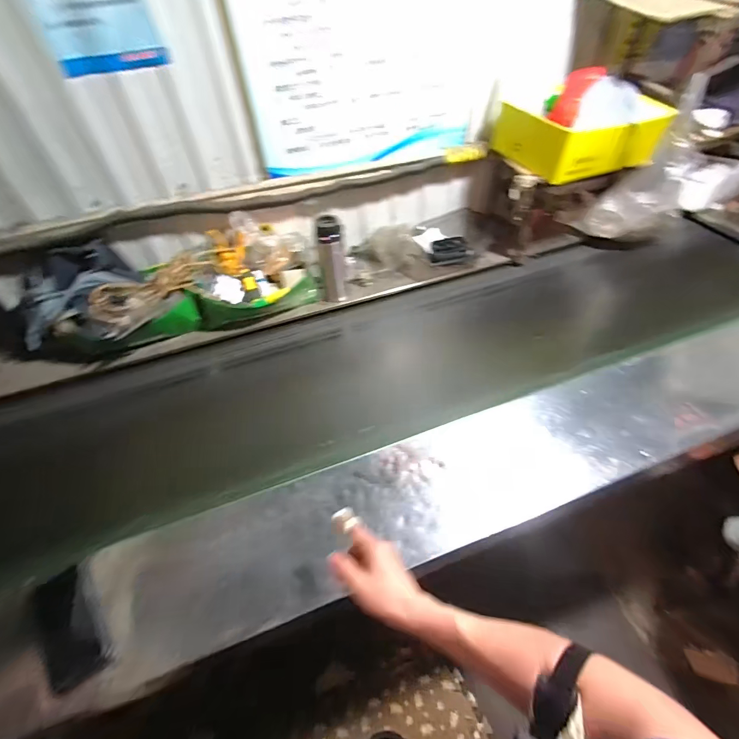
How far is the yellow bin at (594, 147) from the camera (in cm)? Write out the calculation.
Edge pixels: (490, 135), (670, 124)
Actual size: about 46.4 cm
Apparent size = sqrt((670 - 490)^2 + (135 - 124)^2) = 180 px
Focal length: about 390 px
Depth = focal length * actual size / apparent size = 390 * 46.4 / 180 = 100.5 cm
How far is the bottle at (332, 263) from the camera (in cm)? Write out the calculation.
Edge pixels: (326, 214), (335, 302)
Actual size: about 24.5 cm
Apparent size = sqrt((335 - 326)^2 + (302 - 214)^2) = 88 px
Depth = focal length * actual size / apparent size = 390 * 24.5 / 88 = 108.6 cm
